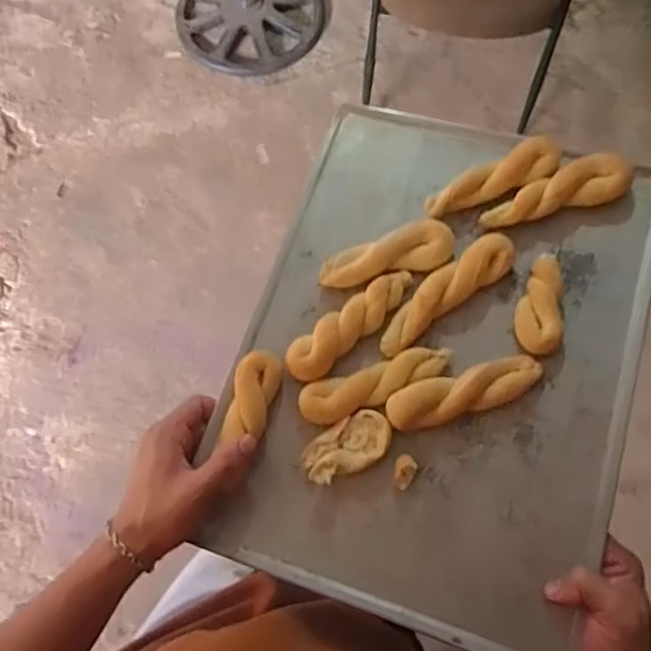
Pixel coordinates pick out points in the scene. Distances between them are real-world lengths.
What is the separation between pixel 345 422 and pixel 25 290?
63.23 inches

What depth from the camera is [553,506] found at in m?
0.48

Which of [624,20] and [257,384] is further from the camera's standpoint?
[624,20]

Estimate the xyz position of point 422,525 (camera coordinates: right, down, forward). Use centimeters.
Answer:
(7.8, 16.1, 49.5)

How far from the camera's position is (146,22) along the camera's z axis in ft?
6.99

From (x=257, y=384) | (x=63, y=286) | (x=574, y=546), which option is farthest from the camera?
(x=63, y=286)

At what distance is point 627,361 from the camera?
50.9 cm

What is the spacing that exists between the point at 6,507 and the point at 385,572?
4.832 feet

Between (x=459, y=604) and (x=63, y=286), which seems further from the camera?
(x=63, y=286)

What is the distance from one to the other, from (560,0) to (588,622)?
149.8cm

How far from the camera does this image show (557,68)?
206.6 cm

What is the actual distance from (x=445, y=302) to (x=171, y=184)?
154.1 centimetres

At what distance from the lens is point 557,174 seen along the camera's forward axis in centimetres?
55.4

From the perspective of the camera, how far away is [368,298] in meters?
0.54

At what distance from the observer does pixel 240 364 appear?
533mm

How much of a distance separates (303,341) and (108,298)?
138.0 cm

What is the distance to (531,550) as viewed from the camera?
0.47 m

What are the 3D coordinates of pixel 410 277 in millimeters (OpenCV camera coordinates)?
(78, -44, 558)

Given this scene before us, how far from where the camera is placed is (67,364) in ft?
5.68

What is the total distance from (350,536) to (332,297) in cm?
21.3

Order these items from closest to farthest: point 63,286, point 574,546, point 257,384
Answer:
point 574,546 → point 257,384 → point 63,286

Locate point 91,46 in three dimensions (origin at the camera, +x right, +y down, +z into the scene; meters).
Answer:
(-0.814, -0.971, 2.126)

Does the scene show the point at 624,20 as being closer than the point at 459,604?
No
